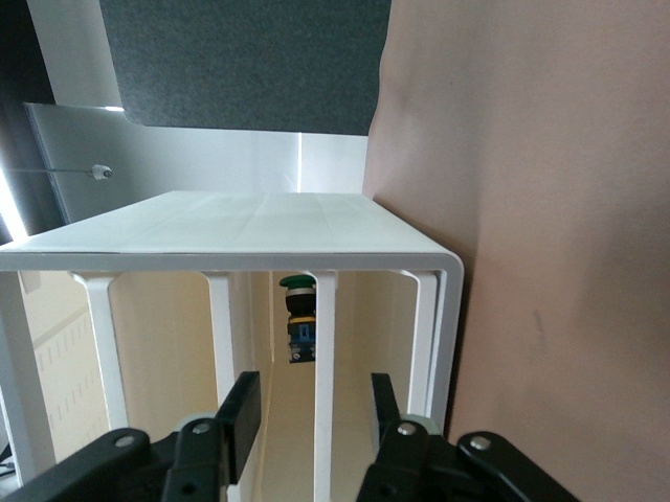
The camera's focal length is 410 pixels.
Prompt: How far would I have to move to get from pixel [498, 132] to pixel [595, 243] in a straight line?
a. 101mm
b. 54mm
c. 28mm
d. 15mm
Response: a

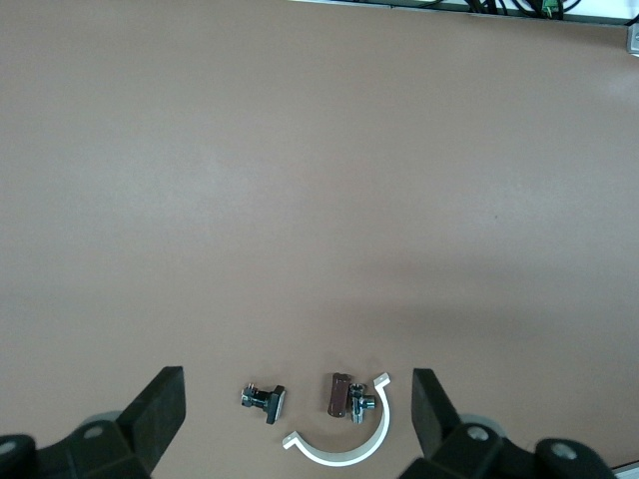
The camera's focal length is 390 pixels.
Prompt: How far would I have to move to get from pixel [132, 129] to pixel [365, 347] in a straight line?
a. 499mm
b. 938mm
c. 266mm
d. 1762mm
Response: a

